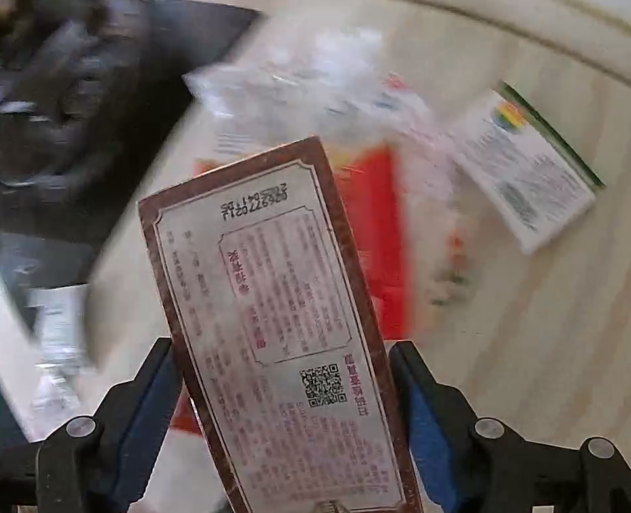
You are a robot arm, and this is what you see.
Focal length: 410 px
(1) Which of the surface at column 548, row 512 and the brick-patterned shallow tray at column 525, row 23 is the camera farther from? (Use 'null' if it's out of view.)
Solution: null
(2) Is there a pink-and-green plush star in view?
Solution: no
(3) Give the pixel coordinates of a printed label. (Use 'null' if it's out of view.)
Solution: column 281, row 323
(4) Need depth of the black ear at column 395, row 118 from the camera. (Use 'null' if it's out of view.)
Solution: null
